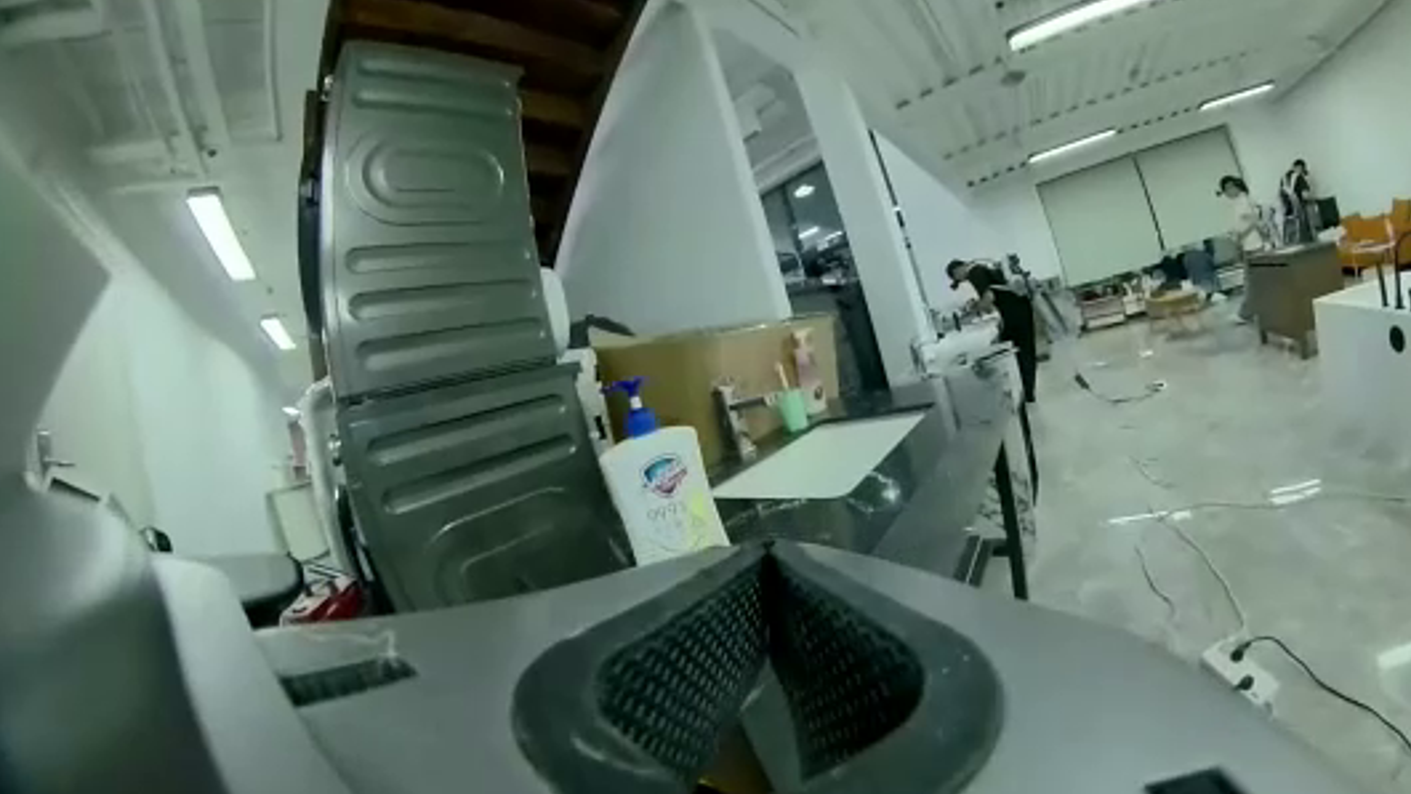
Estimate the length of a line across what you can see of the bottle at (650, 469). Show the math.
Physical size ≈ 9.1 cm
Endpoints: (604, 483), (702, 454)
Apparent size = √((702 − 604)² + (483 − 454)²) = 102 px
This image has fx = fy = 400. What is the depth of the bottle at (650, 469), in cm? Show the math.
Depth = focal length × physical size / apparent size = 400 × 9.1 / 102 = 35.7 cm
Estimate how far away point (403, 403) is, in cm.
60.0
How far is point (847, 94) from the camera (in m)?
2.166
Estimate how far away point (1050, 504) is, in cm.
170.3
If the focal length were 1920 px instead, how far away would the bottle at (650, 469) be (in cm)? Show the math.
Depth = focal length × physical size / apparent size = 1920 × 9.1 / 102 = 171.3 cm
